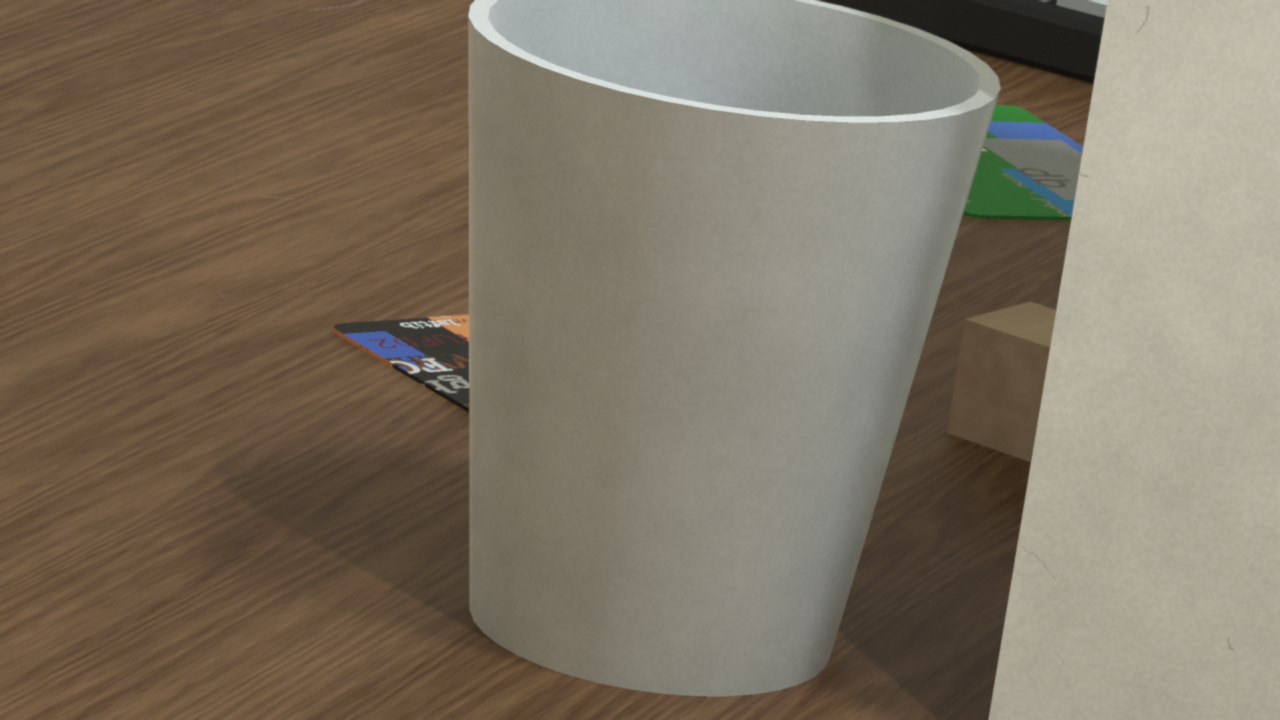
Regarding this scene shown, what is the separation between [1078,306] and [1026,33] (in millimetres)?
462

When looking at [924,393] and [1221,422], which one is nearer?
[1221,422]

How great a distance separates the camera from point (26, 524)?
0.870 meters

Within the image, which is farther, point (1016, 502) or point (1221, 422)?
point (1016, 502)

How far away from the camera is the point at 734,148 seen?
79.9cm

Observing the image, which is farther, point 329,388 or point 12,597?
point 329,388

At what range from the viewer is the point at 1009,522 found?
0.940 m

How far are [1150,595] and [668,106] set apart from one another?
104 mm

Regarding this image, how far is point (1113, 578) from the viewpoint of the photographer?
0.816 meters

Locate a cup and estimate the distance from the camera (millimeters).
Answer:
[697,320], 810 millimeters

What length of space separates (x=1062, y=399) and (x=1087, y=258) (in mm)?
22

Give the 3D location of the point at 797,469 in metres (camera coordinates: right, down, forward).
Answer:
(0.024, 0.017, 0.825)

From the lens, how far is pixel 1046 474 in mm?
814

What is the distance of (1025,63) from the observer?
4.153ft

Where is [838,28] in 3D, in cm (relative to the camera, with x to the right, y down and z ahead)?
(3.2, -5.3, 86.9)

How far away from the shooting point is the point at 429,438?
3.085ft

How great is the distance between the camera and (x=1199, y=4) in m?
0.790

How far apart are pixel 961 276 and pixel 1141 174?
0.287m
